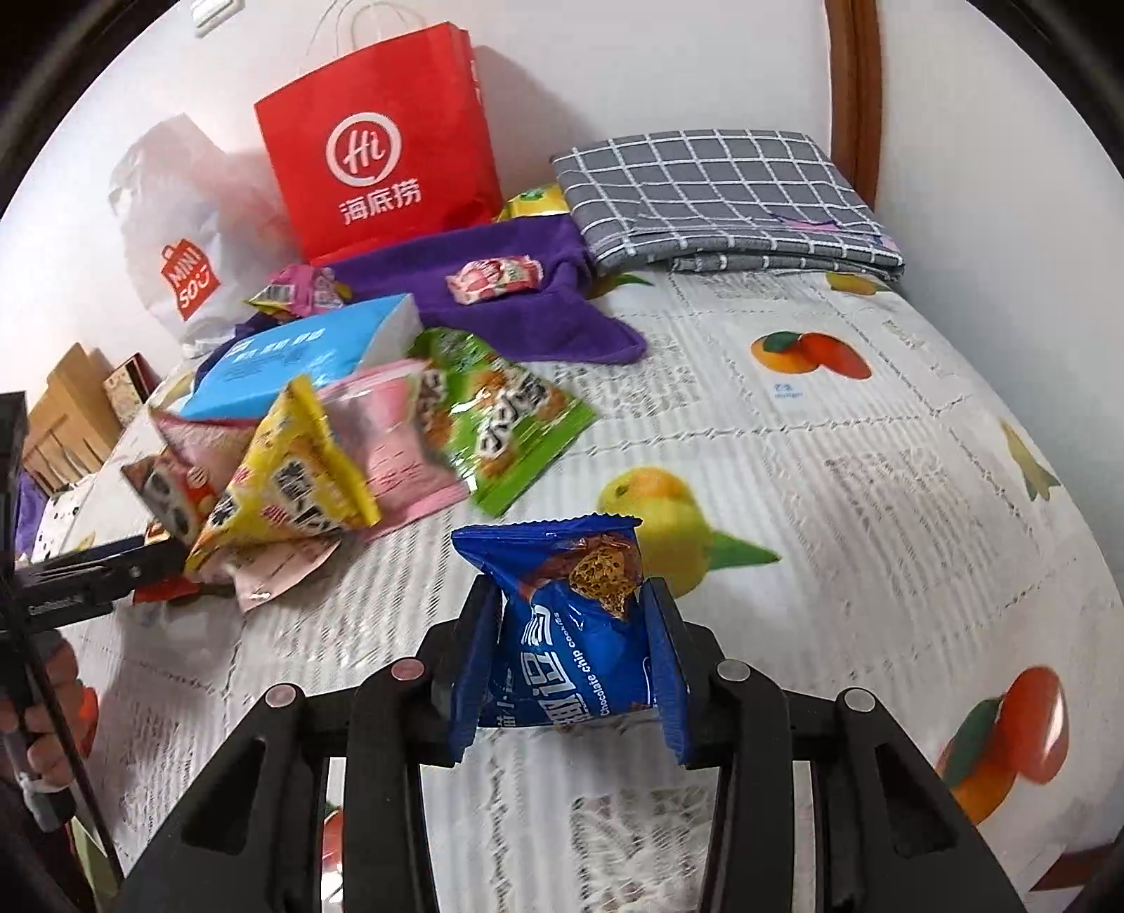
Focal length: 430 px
Moving straight at a fixed speed, which of the panda packet at (x=497, y=420) or the blue cookie packet at (x=571, y=651) would take the camera more seconds to touch?
[1] the blue cookie packet
[2] the panda packet
2

A scanner reads this picture one horizontal line at a time, beginning with the top line. Which of the blue cookie packet at (x=571, y=651) or the panda packet at (x=497, y=420) does it reach first?
[1] the blue cookie packet
[2] the panda packet
2

If the blue cookie packet at (x=571, y=651) gets picked up only if it is not closer to the camera than the panda packet at (x=497, y=420), does the blue cookie packet at (x=571, y=651) get picked up?
[1] no
[2] yes
1

What sign is the tissue box at (x=364, y=334)'s horizontal offset from centre if rightward counts as positive, negative or positive?
[1] positive
[2] negative
2

